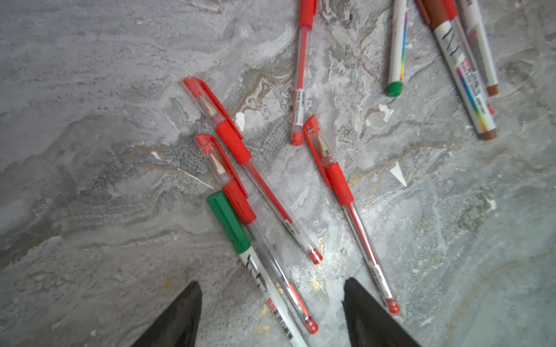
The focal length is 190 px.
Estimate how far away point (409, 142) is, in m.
0.161
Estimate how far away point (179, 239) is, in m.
0.130
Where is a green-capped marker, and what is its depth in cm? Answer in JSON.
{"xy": [261, 279], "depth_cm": 12.9}
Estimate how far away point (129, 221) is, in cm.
12.6
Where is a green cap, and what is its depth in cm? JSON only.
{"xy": [229, 222], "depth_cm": 12.5}
